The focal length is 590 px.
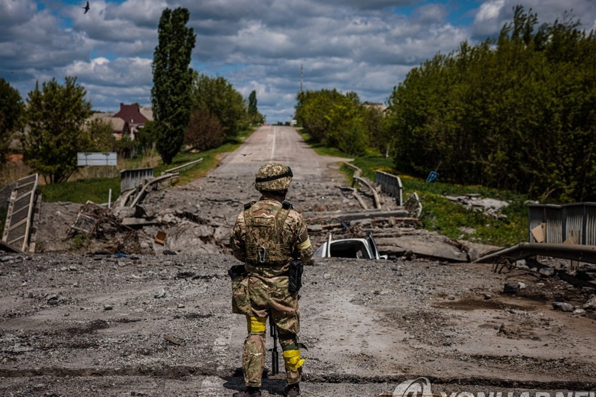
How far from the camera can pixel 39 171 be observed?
1146 inches

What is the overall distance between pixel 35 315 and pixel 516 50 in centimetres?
3272

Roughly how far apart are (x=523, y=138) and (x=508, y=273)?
17938 millimetres

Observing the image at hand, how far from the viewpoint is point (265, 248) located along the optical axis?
15.3 feet

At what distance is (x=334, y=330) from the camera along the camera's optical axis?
6466 mm

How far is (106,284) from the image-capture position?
8761mm

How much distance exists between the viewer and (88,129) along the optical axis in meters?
31.9

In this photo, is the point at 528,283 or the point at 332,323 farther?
the point at 528,283

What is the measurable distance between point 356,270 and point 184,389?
19.7 feet

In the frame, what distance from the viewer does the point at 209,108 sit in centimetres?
6692

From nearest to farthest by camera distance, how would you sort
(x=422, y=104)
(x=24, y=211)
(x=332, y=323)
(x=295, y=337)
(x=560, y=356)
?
(x=295, y=337) → (x=560, y=356) → (x=332, y=323) → (x=24, y=211) → (x=422, y=104)

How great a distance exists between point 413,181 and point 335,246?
16370mm

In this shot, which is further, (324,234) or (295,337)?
(324,234)

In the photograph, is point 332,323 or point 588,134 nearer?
point 332,323

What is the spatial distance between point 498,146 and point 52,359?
26652 millimetres

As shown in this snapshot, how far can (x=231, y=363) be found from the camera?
17.4 ft

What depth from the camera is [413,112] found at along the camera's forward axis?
35139 mm

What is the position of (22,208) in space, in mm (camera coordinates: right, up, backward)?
(-7275, -274, -15436)

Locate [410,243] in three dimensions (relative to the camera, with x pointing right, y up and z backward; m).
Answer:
(2.60, -1.04, -13.59)

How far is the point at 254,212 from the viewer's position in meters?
4.73

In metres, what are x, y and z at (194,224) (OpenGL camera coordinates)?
(-2.81, -0.70, -15.90)

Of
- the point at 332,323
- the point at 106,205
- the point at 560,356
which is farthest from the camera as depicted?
the point at 106,205

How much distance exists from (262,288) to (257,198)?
19.3 metres
